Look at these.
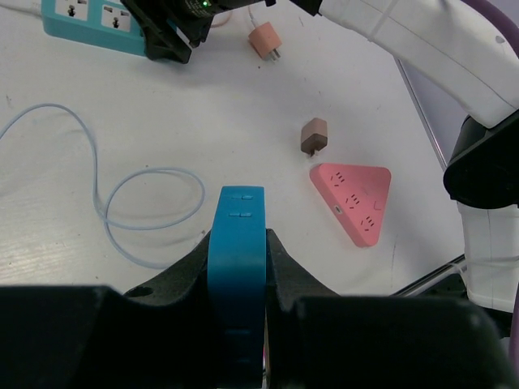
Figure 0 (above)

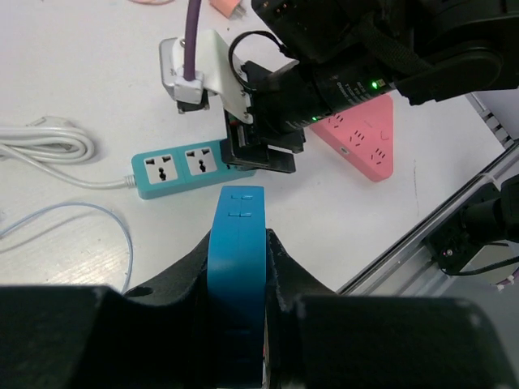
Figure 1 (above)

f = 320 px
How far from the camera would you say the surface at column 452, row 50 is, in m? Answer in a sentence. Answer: The picture puts the surface at column 452, row 50 at a depth of 0.182 metres.
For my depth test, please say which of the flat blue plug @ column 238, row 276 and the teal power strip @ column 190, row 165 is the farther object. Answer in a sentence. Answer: Ranking the flat blue plug @ column 238, row 276 and the teal power strip @ column 190, row 165 by depth, the farther comes out as the teal power strip.
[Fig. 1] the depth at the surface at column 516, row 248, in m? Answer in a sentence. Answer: The camera depth at the surface at column 516, row 248 is 0.537 metres.
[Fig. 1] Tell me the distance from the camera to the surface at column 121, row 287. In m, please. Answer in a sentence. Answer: The camera sees the surface at column 121, row 287 at a depth of 0.359 metres.
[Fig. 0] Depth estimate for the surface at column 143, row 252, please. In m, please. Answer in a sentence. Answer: From where the picture was taken, the surface at column 143, row 252 is about 0.369 metres away.
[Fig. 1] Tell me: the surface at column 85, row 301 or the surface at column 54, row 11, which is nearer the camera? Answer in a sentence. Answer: Between the surface at column 85, row 301 and the surface at column 54, row 11, the one more in the foreground is the surface at column 85, row 301.
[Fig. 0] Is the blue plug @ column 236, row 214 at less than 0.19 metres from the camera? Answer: Yes.
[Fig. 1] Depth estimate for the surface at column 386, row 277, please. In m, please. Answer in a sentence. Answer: The estimated depth of the surface at column 386, row 277 from the camera is 0.457 metres.
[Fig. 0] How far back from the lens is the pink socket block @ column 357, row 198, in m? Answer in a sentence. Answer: As far as I can tell, the pink socket block @ column 357, row 198 is 0.496 metres from the camera.
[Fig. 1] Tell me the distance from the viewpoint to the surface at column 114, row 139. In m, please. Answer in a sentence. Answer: The surface at column 114, row 139 sits 0.404 metres from the camera.
